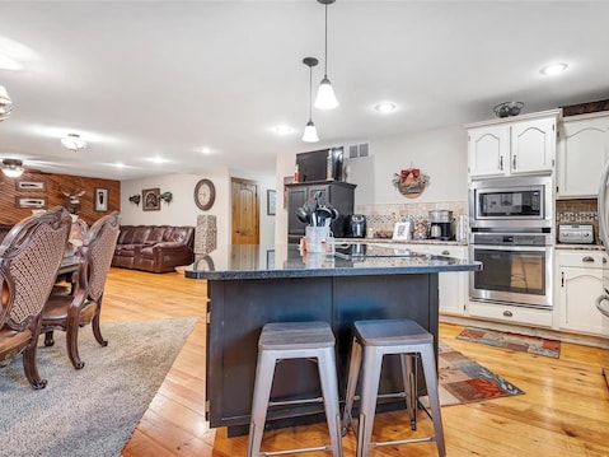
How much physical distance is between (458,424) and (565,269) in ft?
6.23

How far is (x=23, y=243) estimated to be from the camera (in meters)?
1.88

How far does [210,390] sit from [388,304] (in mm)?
897

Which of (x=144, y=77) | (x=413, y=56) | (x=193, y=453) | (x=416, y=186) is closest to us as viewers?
(x=193, y=453)

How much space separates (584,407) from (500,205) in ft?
5.99

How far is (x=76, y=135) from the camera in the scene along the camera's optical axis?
16.9 feet

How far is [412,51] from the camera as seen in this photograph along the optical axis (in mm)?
2320

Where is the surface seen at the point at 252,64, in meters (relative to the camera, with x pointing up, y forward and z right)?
(1.22, 2.67, -0.37)

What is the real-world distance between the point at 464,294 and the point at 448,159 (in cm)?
160

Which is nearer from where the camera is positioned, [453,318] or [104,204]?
[453,318]

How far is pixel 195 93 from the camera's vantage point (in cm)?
336

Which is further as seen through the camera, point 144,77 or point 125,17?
point 144,77

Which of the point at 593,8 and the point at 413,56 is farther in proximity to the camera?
the point at 413,56

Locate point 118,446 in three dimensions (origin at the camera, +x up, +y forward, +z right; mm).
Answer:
(-969, 1670, -812)

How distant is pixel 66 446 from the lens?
1693 millimetres

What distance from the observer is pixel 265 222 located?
9.19m

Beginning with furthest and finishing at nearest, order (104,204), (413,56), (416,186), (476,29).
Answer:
1. (104,204)
2. (416,186)
3. (413,56)
4. (476,29)

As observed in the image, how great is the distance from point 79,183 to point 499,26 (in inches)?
396

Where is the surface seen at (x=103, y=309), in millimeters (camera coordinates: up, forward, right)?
(-951, 4404, -2307)

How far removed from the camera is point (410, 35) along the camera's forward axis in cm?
212

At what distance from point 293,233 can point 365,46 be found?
9.57 feet

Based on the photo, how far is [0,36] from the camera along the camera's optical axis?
2463 mm

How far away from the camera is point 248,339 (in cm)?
161
